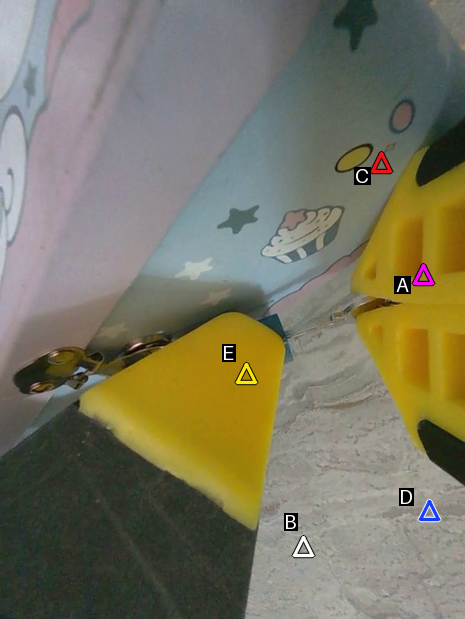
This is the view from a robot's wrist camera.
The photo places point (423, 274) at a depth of 6.2 centimeters.
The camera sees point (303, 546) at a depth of 21.2 centimeters.
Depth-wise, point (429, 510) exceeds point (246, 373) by 8.6 centimeters.
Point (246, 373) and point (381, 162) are 4.6 centimeters apart.
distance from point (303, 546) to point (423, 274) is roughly 20.6 centimeters
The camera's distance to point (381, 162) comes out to 6.6 centimeters.
